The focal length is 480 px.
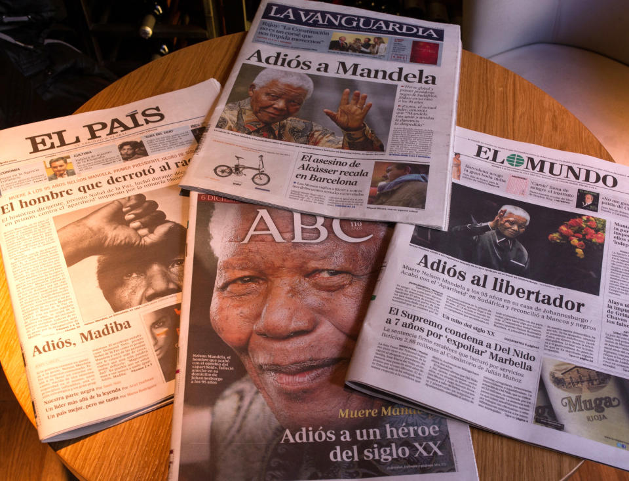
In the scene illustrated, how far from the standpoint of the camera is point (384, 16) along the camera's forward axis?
749mm

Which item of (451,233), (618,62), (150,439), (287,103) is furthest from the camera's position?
(618,62)

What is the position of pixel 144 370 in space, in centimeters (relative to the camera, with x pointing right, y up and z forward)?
(-17, -13, 48)

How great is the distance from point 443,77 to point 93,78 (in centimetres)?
91

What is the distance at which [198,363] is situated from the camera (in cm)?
47

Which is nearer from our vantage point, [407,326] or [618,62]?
[407,326]

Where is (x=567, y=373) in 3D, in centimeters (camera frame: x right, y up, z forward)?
(25, -13, 47)

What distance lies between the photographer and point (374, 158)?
612mm

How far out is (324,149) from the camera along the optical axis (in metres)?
0.62

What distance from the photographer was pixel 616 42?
0.91 metres

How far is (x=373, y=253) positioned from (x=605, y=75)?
70cm

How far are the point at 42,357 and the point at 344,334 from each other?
309mm

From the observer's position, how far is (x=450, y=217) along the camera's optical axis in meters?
0.56

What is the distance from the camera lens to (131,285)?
52cm

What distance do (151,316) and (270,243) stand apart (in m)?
0.15

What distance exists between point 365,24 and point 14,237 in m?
0.57

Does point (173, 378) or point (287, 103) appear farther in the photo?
point (287, 103)

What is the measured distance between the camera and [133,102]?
68cm

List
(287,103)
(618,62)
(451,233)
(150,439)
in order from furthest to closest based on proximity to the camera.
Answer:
(618,62) → (287,103) → (451,233) → (150,439)

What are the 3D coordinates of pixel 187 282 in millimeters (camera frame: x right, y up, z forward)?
(-136, -45, 511)

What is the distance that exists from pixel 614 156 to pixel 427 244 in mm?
493

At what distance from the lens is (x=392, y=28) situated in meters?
0.73

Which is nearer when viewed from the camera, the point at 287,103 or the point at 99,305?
the point at 99,305
